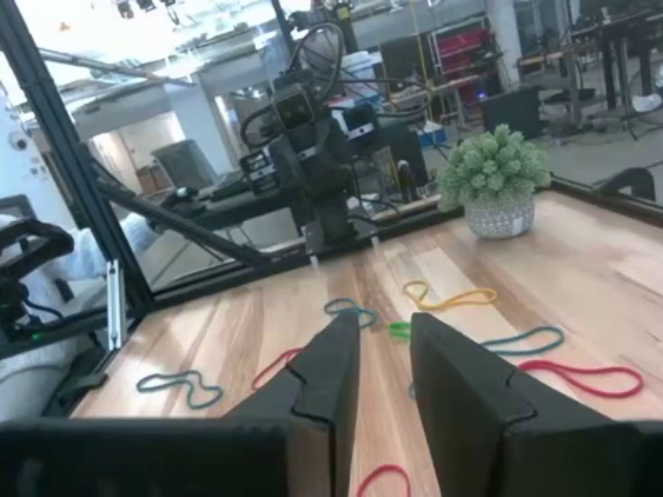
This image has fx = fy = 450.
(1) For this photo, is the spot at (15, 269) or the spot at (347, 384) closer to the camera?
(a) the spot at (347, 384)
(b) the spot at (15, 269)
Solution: a
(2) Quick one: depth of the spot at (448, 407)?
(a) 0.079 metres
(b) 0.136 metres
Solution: a
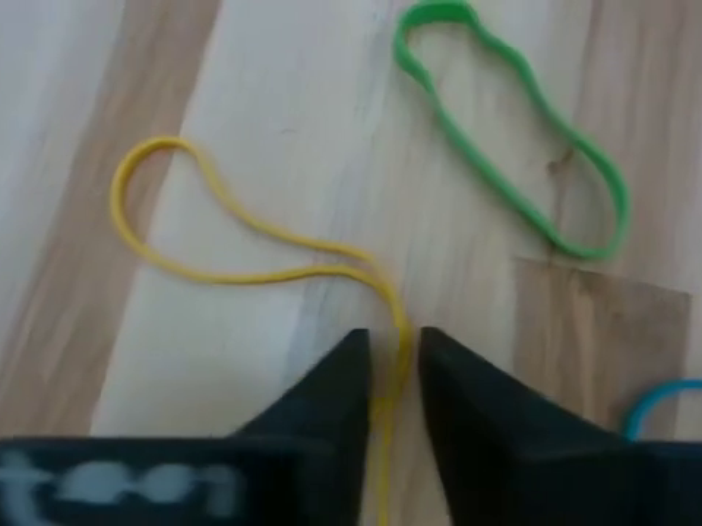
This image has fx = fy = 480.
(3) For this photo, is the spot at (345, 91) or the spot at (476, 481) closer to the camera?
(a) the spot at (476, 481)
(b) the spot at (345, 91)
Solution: a
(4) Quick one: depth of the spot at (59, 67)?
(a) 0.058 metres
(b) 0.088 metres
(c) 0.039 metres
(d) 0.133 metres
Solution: d
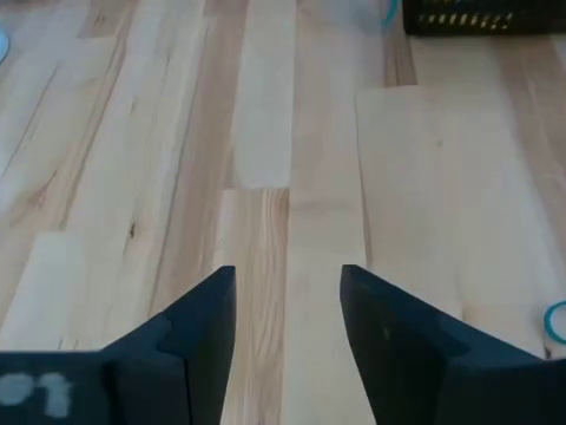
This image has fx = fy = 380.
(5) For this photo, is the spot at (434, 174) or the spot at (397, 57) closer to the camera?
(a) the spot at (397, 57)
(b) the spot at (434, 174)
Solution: b
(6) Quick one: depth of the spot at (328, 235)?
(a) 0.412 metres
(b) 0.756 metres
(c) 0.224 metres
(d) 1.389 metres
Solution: c
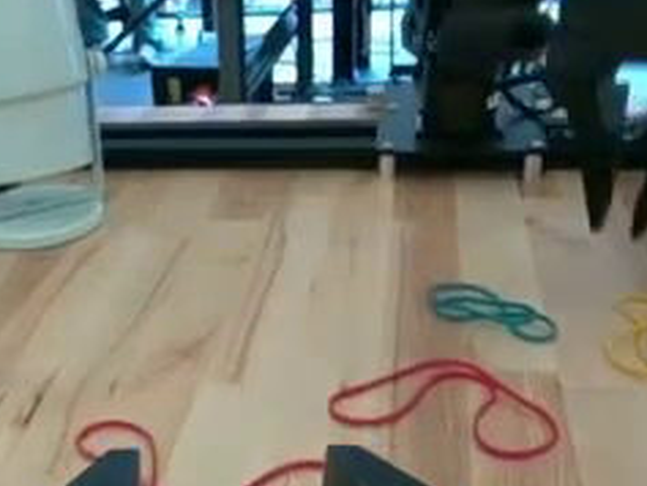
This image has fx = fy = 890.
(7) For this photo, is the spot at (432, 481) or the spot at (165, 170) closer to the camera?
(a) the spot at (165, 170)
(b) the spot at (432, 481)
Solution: b
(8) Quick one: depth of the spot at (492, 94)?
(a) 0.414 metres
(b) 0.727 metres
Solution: b
